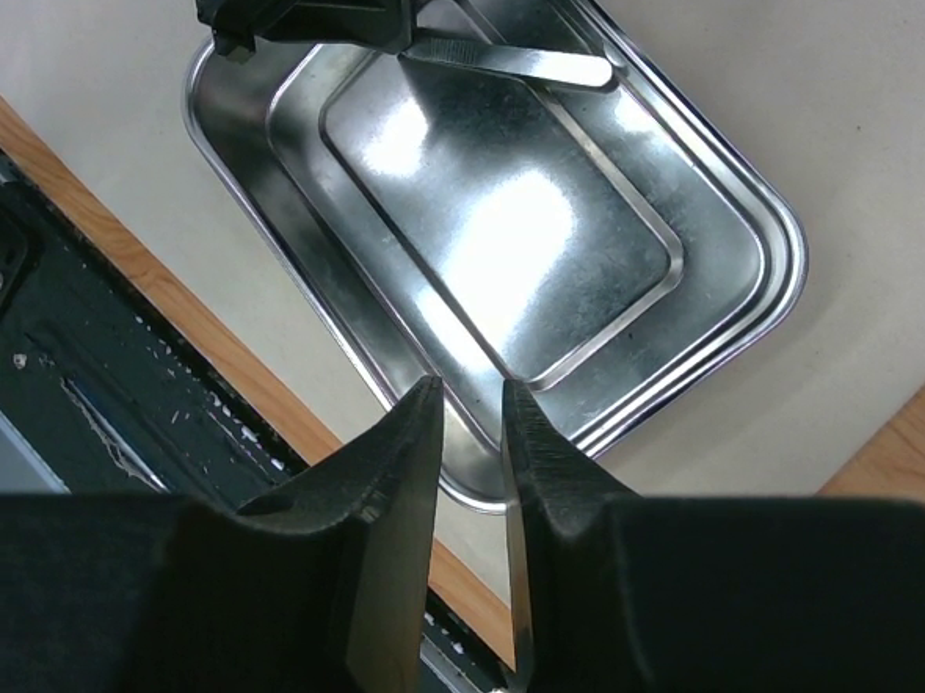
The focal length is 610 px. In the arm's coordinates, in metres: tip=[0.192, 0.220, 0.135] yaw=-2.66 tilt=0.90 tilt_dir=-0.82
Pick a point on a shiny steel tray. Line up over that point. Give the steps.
Shiny steel tray: at (482, 231)
Spot straight below the gripper: (569, 357)
Error right in the picture ≈ -0.039 m
Error up in the picture ≈ 0.054 m
Picture right, in the arm's axes = (cos(yaw), sin(yaw)) = (cos(-2.66), sin(-2.66)) = (-0.886, -0.463)
Picture up, in the arm's axes = (-sin(yaw), cos(yaw)) = (0.463, -0.886)
Move = error right × picture right + error up × picture up = -0.039 × (-0.886, -0.463) + 0.054 × (0.463, -0.886) = (0.060, -0.030) m
Goal = tip + move = (0.192, 0.220) + (0.060, -0.030) = (0.252, 0.190) m
Distance to move = √(0.060² + (-0.030)²) = 0.067 m
Lined up to begin with (within 0.02 m)? 0.067 ≥ 0.02, so no
